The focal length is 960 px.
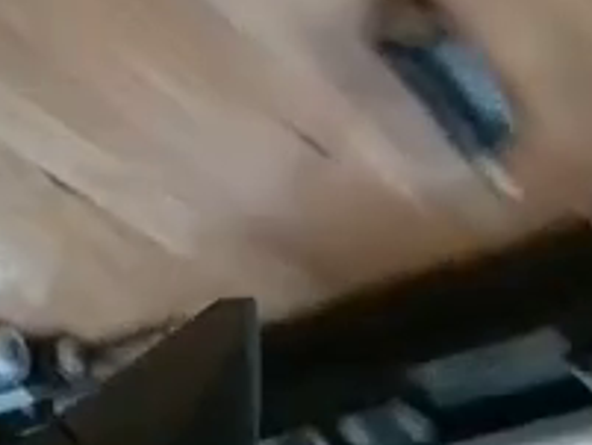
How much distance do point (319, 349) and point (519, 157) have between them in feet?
0.22

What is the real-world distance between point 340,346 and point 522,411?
44 millimetres

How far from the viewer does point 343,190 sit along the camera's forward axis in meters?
0.18

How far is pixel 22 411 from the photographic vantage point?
230 mm

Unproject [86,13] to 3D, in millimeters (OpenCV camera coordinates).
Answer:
(-29, -29, 134)

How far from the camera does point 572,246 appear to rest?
0.630 ft

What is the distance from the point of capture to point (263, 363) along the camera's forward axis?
0.22 meters

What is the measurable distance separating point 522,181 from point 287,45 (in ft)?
0.20

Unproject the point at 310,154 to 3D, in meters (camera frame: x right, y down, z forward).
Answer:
(0.003, -0.012, 0.167)

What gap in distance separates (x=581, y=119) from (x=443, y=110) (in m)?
0.03

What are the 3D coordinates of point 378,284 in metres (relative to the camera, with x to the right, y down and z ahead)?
(0.018, 0.013, 0.208)

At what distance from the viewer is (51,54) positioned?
5.54 inches

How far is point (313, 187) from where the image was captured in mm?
176

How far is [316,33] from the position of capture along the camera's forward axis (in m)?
0.14

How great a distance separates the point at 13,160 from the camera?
162 mm

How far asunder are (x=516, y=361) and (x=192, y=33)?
99mm

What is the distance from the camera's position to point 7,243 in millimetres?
186
